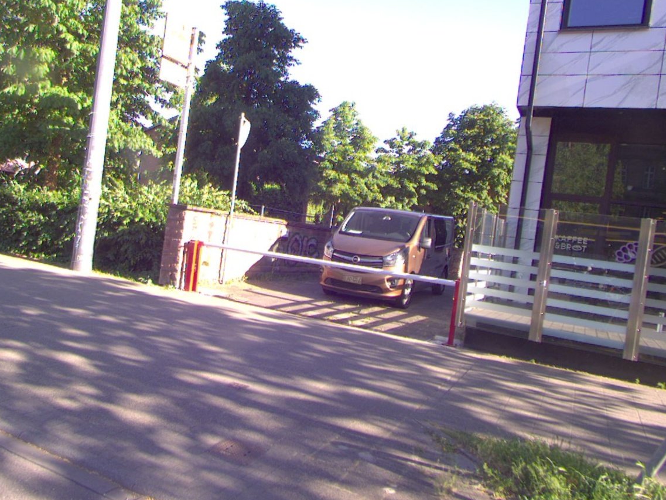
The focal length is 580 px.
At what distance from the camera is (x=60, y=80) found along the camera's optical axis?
50.6ft

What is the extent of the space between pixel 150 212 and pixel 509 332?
7.74m

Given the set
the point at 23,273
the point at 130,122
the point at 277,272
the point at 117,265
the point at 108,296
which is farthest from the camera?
the point at 130,122

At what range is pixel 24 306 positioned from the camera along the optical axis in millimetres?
7450

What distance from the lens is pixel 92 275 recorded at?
37.5 ft

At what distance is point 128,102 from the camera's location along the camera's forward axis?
14940mm

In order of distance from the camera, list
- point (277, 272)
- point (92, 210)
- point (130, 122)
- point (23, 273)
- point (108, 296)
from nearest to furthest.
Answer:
1. point (108, 296)
2. point (23, 273)
3. point (92, 210)
4. point (277, 272)
5. point (130, 122)

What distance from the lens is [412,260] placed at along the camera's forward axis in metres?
11.9

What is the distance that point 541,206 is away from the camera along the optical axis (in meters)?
12.9

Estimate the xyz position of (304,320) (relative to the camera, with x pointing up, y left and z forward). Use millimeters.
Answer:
(-1114, 480, 9517)

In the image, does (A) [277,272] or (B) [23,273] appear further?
(A) [277,272]

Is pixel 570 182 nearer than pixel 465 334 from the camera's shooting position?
No

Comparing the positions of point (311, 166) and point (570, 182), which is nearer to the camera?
point (570, 182)

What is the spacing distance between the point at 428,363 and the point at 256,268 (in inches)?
260

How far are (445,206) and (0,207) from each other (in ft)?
100

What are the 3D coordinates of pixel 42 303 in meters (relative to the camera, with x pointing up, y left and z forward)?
(-0.73, 4.12, 7.85)

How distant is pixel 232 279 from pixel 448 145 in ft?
91.1

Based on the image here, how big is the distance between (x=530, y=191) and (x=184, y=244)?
24.2ft

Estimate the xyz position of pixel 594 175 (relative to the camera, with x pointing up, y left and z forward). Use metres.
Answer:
(1.54, -5.59, 13.03)

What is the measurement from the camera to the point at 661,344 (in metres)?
8.65

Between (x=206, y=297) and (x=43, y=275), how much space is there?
124 inches

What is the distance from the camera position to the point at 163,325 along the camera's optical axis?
7.46 meters

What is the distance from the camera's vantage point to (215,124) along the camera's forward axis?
23.2 meters
